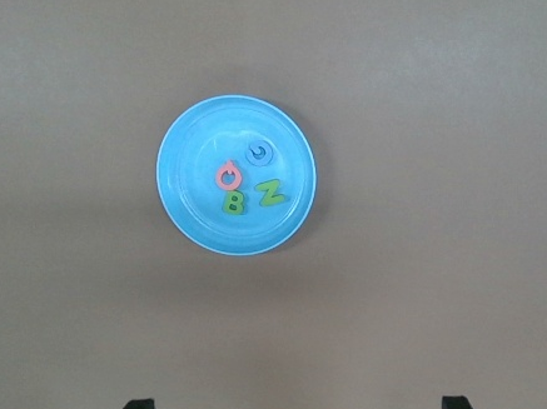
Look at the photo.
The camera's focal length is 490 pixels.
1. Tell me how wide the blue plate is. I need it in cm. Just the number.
19.7
